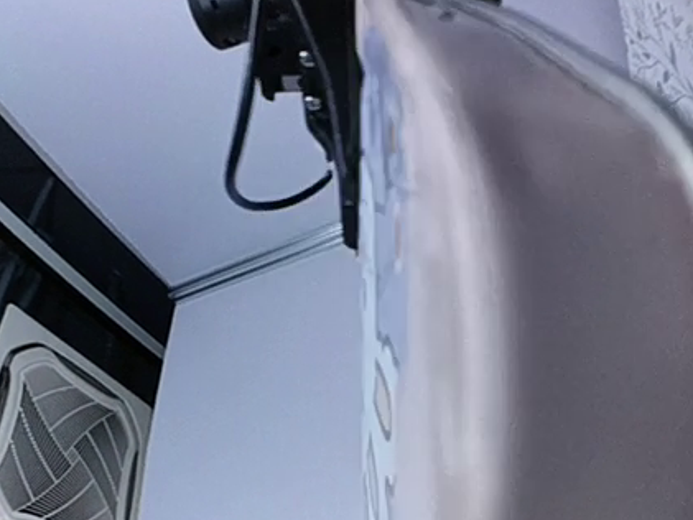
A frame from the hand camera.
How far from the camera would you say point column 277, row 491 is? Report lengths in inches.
About 29.9 in.
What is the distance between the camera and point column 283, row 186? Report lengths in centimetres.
About 96.5 cm.
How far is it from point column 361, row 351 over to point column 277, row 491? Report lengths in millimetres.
About 247 mm.
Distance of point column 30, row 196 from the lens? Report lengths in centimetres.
About 229.8 cm.
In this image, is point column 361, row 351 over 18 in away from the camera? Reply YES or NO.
YES.
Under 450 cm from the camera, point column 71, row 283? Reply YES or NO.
YES.
